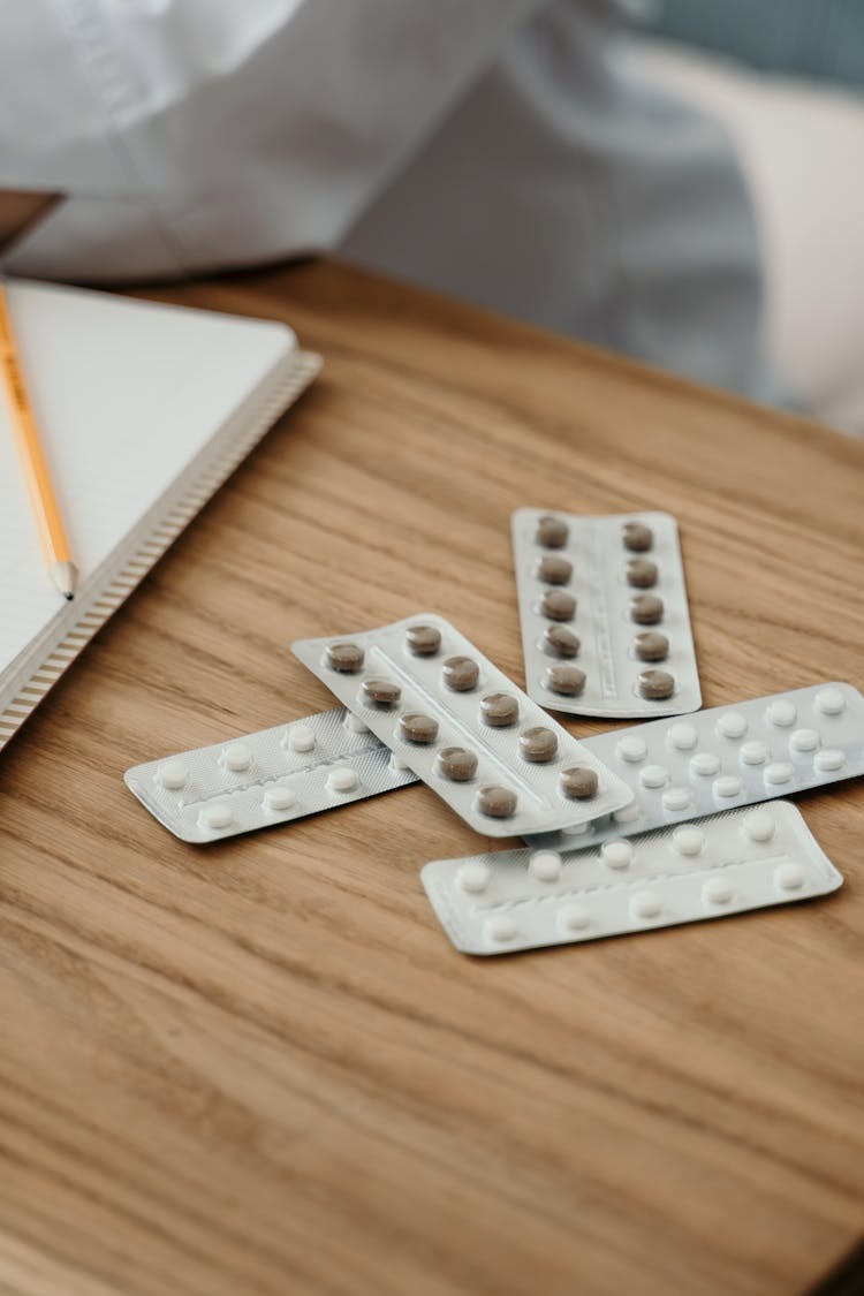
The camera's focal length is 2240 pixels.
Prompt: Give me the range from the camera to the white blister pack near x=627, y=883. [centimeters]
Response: 51.9

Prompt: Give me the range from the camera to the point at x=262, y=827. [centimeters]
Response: 53.3

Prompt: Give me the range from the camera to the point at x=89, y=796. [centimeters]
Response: 54.4

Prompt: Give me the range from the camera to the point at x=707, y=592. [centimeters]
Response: 61.1

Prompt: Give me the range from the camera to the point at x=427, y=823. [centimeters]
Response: 53.8

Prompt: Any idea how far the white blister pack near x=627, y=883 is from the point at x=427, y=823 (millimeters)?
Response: 52

